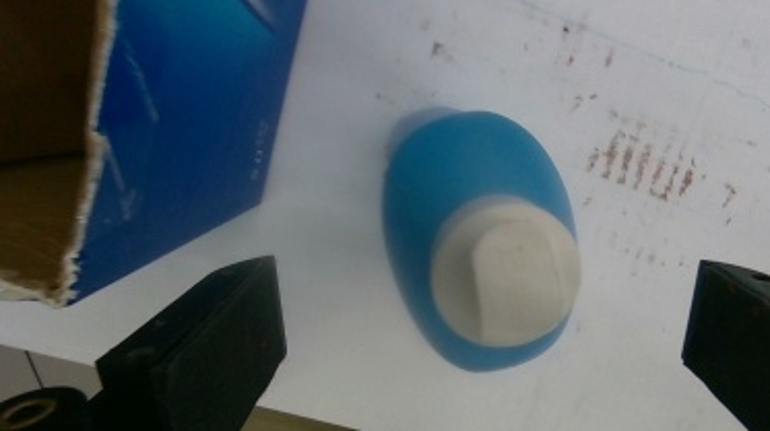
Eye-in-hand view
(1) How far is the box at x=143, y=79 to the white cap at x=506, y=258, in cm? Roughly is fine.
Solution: 10 cm
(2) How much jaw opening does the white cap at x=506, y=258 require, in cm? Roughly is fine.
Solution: 3 cm
